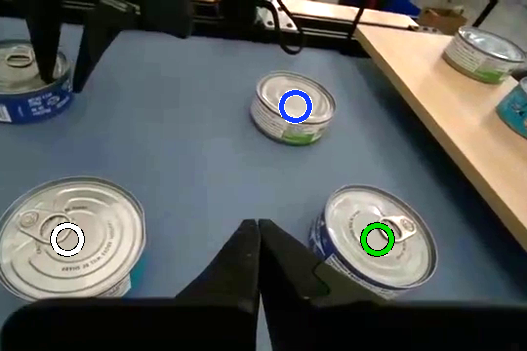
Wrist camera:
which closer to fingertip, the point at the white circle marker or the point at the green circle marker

the point at the white circle marker

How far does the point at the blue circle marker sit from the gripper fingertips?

around 23.3 cm

